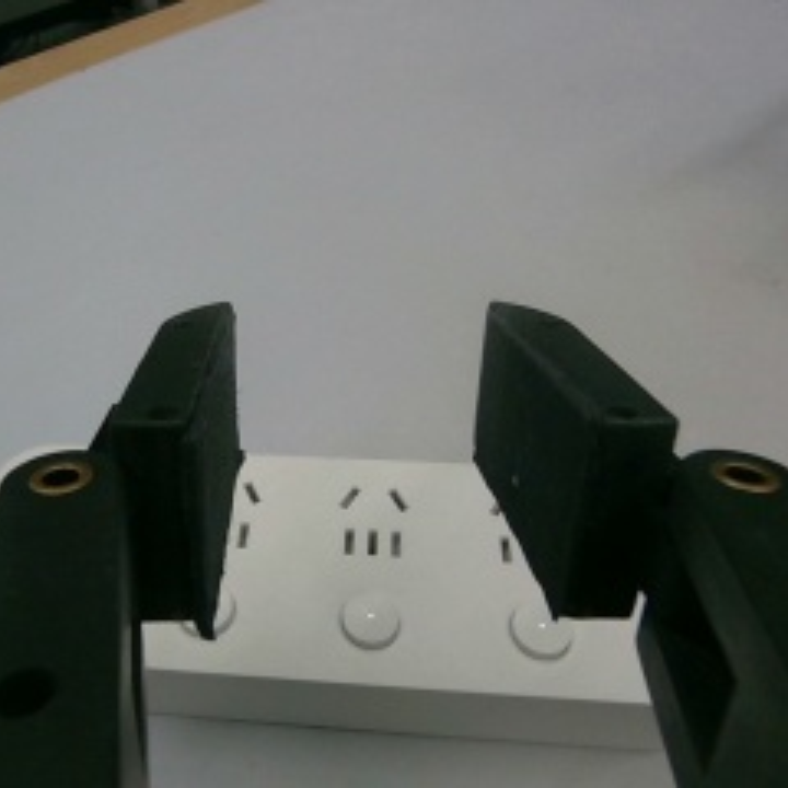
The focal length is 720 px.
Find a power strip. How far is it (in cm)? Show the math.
Position in the image: (389, 632)
Edge pixels: (399, 729), (418, 463)
Span in pixels = sqrt((418 - 399)^2 + (729 - 463)^2) = 267 px
True span: about 7.2 cm
Depth = focal length * true span / span in pixels = 720 * 7.2 / 267 = 19.4 cm
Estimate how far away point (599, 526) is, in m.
0.08
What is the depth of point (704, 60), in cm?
45.1
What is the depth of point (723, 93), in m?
0.42
